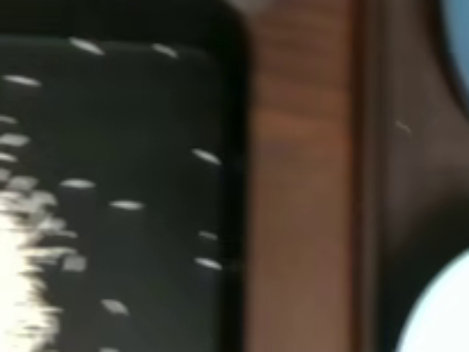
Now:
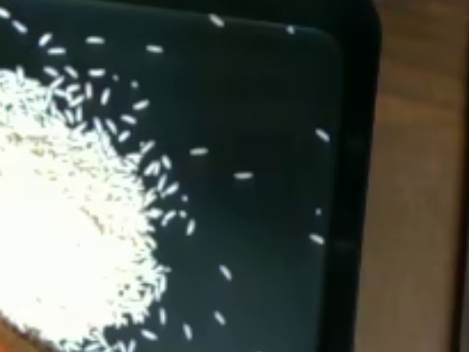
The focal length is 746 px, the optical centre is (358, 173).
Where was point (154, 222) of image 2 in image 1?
[39, 262]
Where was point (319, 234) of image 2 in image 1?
[209, 258]
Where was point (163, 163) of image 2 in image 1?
[45, 200]
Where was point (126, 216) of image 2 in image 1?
[8, 258]
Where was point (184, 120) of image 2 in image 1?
[60, 152]
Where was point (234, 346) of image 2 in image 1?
out of view
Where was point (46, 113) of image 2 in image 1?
out of view
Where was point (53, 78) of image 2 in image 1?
out of view
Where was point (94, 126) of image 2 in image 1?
out of view
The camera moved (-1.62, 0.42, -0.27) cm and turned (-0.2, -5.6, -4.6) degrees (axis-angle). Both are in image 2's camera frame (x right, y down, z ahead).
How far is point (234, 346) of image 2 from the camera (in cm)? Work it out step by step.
In image 1: out of view, so can't triangulate
Depth ~ 29.3 cm
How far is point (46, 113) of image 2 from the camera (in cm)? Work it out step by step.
In image 1: out of view, so can't triangulate
Depth ~ 29.9 cm
